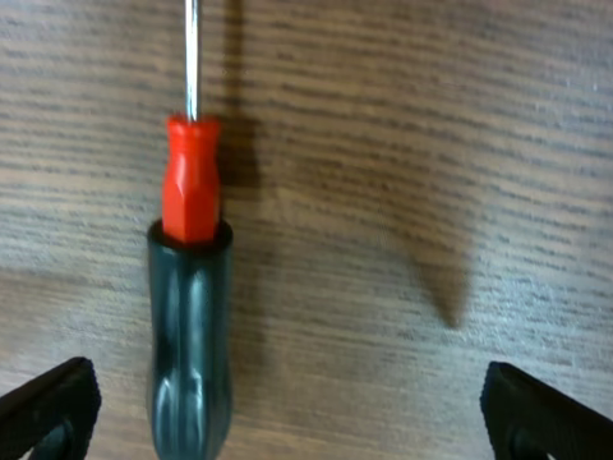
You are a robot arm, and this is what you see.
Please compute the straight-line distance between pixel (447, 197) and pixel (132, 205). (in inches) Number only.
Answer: 2.9
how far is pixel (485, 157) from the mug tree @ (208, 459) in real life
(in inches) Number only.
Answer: no mug tree visible
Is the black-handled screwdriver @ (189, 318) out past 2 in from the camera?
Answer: yes
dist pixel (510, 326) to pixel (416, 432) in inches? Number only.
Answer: 1.9
